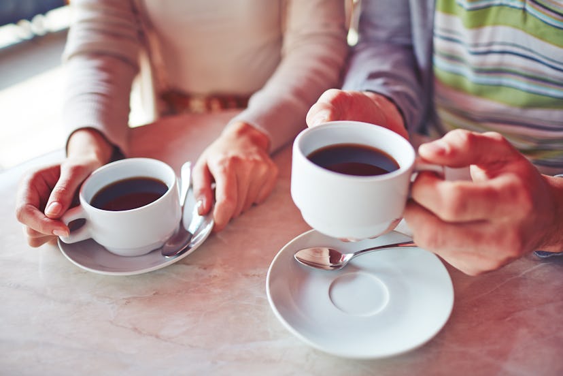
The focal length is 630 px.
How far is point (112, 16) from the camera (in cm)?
77.8
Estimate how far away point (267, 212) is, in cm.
60.2
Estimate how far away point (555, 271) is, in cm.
52.1
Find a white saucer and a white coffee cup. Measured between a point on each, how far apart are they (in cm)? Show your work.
White saucer: pixel (361, 298), depth ≈ 49.4 cm
White coffee cup: pixel (351, 191), depth ≈ 42.0 cm
Difference in the image plane ≈ 8.6 cm
Depth difference = 49.4 − 42.0 = 7.4 cm
Total distance = √(difference in the image plane² + depth difference²) = √(8.6² + 7.4²) = 11.3 cm
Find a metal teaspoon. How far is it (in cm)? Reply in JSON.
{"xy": [337, 256], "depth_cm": 52.6}
